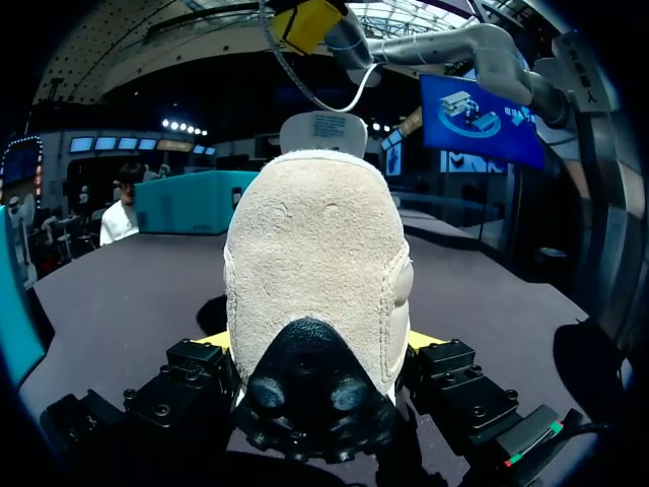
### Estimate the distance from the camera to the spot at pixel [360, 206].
0.079 m

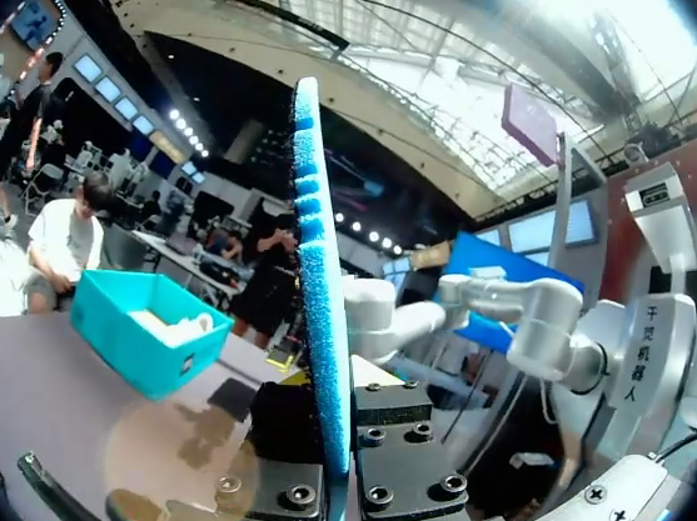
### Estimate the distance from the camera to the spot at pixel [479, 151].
4.902 m

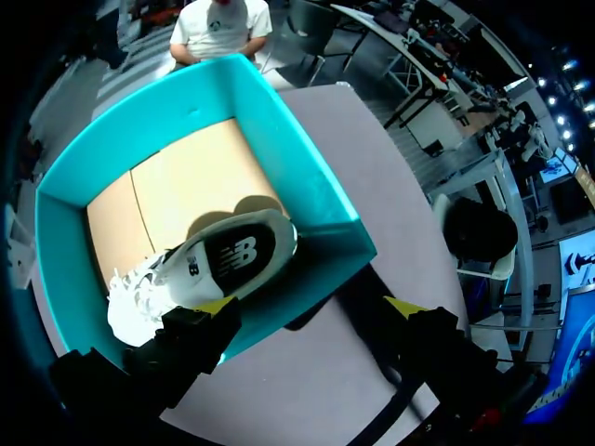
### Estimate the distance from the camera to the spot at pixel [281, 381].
0.239 m

